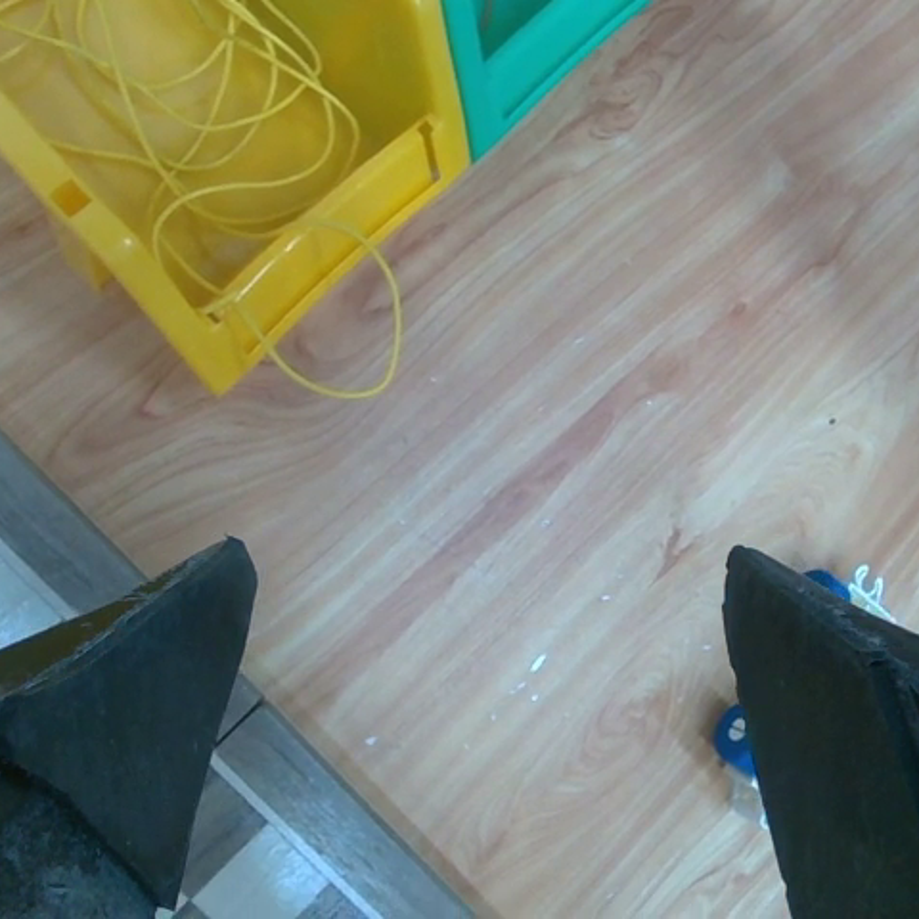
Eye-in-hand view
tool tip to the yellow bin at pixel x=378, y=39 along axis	0.179 metres
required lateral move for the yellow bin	left
